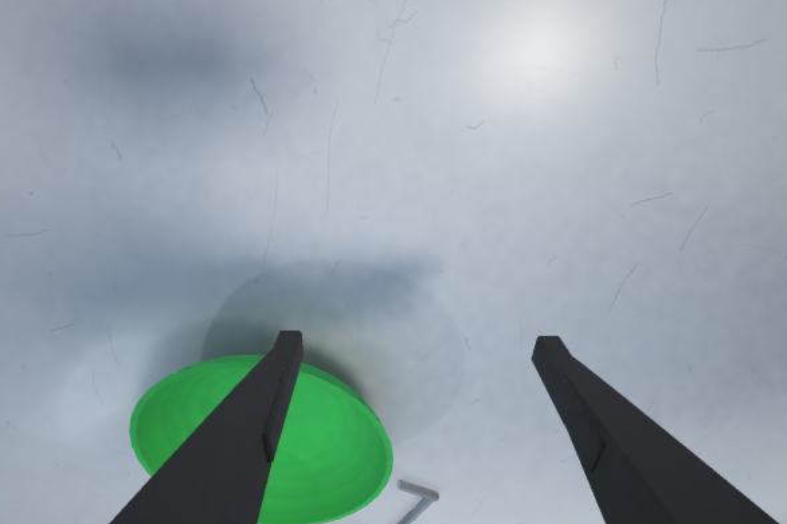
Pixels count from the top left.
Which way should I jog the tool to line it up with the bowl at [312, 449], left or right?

Easy: left.

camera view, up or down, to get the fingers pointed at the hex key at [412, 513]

The answer is down.

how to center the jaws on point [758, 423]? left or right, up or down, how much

The offset is 19.9 cm to the right and 10.7 cm down.

